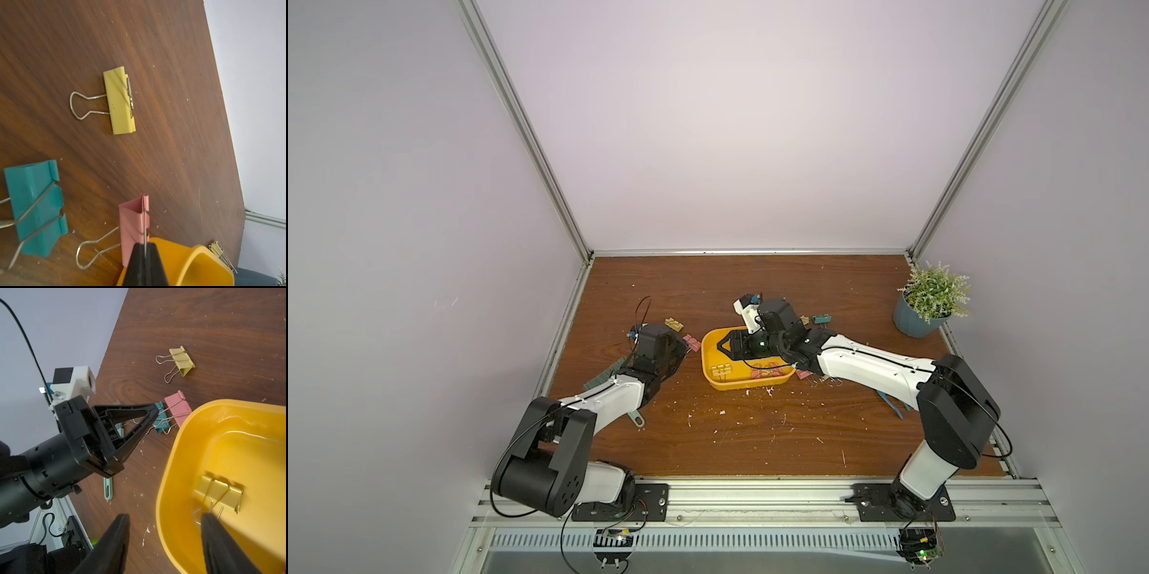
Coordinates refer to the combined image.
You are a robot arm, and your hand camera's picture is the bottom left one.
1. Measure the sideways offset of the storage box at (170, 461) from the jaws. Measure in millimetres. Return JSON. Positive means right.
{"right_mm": 14}
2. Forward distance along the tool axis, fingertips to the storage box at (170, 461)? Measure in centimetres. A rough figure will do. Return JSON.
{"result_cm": 9}
